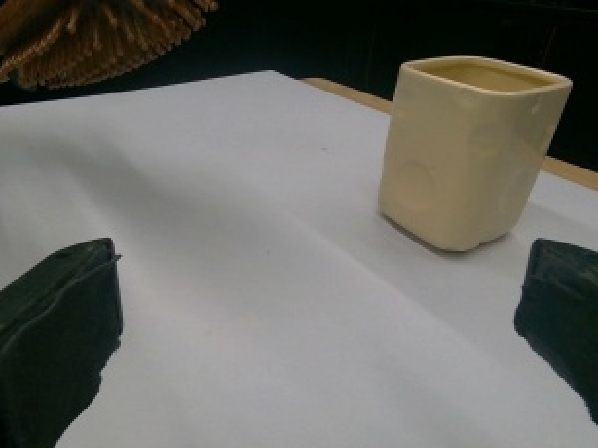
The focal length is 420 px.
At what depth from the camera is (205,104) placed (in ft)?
1.747

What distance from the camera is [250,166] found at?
39.1 cm

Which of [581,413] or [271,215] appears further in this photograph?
[271,215]

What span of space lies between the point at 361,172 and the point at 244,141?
130mm

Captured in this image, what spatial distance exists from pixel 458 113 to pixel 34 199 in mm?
311

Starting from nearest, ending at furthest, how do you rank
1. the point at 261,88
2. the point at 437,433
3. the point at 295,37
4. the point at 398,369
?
the point at 437,433 < the point at 398,369 < the point at 261,88 < the point at 295,37

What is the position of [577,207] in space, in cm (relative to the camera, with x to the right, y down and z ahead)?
(23.0, -1.4, 35.8)

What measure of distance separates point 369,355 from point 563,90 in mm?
188

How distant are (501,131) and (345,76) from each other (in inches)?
55.71

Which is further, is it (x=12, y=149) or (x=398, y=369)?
(x=12, y=149)

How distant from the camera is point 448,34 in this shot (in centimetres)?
143.7

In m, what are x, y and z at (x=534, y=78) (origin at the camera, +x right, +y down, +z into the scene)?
(0.147, -0.091, 0.269)

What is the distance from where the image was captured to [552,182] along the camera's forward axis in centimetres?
39.7

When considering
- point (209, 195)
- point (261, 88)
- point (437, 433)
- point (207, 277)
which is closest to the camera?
point (437, 433)

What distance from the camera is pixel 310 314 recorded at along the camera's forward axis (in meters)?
0.237

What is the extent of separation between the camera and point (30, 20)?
0.205 metres

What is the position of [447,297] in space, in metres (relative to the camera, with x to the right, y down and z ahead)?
(0.088, 0.044, 0.255)

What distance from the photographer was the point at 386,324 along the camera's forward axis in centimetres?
23.4

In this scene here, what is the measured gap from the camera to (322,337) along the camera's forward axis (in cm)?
22.4

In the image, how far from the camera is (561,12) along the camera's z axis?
0.971 meters

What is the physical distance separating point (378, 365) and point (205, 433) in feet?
0.288

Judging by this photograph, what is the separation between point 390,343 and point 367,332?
0.044ft

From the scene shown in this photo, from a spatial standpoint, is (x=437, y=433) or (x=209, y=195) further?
(x=209, y=195)
